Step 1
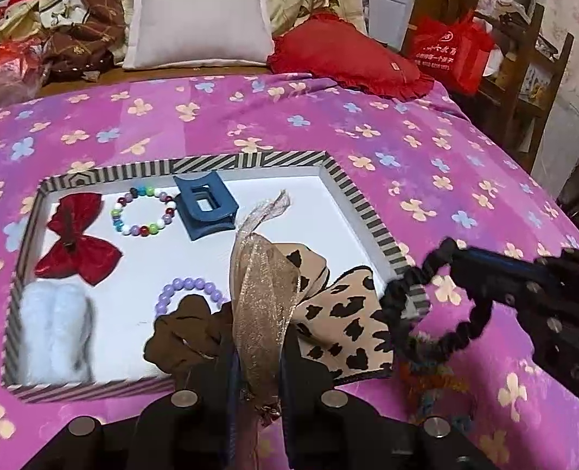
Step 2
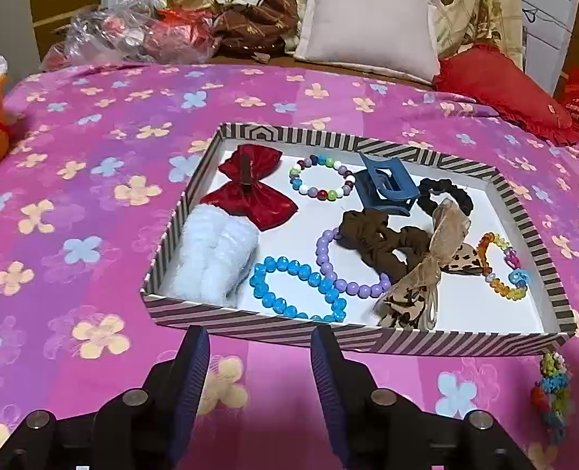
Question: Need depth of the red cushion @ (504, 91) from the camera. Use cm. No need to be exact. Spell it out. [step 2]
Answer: sixty-two centimetres

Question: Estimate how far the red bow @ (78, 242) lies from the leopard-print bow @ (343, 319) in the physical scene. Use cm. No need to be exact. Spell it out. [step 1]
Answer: twenty-five centimetres

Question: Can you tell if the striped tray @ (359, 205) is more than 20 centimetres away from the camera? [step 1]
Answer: yes

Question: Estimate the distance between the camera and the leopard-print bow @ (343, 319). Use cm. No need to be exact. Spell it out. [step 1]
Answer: twelve centimetres

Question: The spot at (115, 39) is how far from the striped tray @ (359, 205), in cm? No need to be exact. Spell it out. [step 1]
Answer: seventy-three centimetres

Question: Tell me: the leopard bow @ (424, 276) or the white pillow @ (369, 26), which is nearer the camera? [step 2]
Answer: the leopard bow

